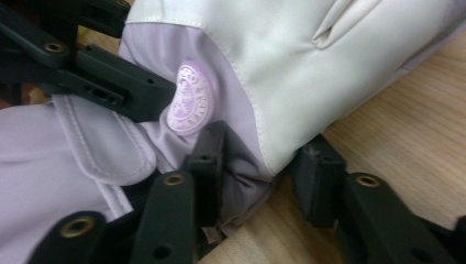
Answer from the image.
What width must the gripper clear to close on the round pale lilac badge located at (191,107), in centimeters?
1.4 centimeters
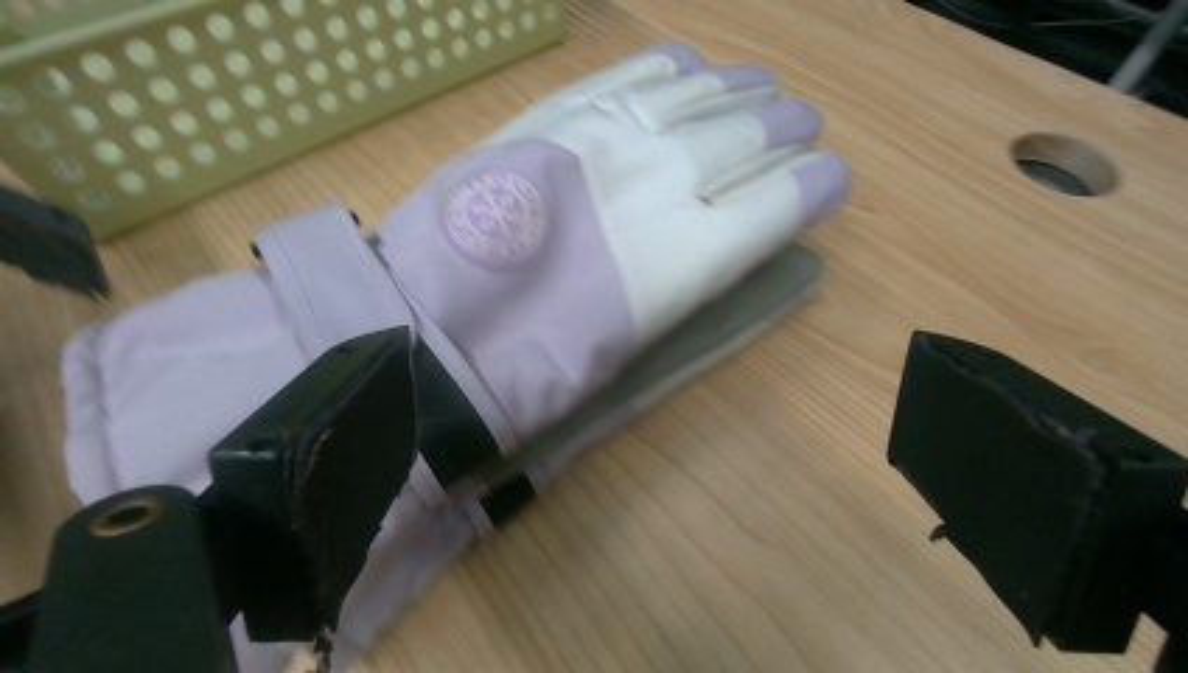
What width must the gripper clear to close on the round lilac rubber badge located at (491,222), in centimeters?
2.7 centimeters
